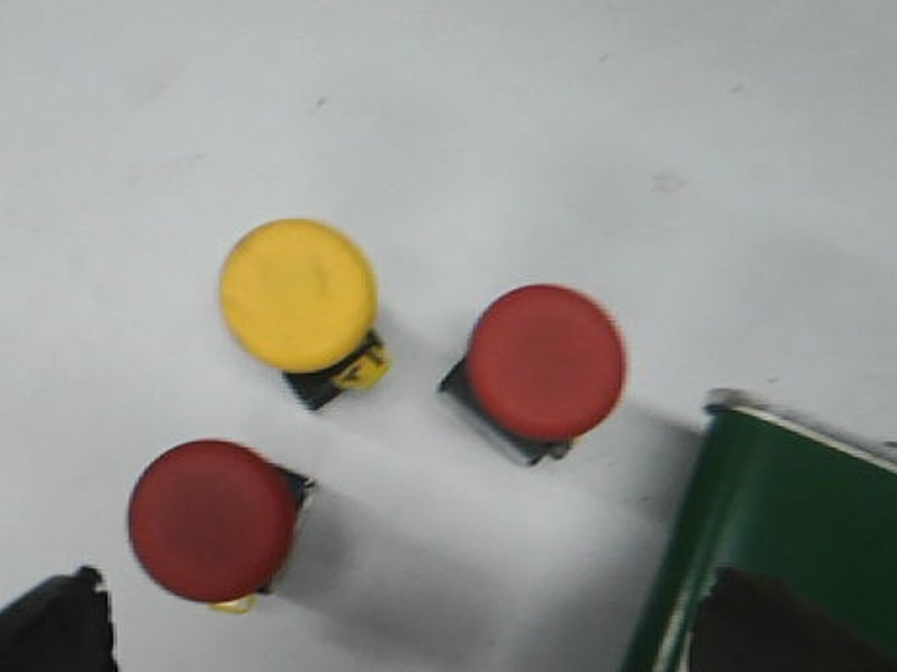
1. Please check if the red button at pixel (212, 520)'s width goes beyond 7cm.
no
